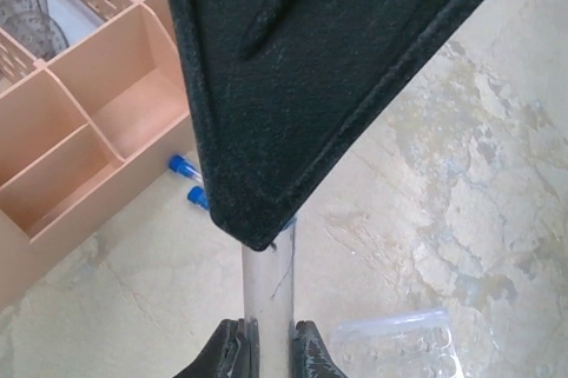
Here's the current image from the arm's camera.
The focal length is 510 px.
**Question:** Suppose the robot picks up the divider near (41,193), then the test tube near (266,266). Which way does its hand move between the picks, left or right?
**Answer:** right

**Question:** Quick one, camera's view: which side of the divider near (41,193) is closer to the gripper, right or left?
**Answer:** right

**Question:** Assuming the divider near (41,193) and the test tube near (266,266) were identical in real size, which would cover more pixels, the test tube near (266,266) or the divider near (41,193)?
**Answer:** the test tube

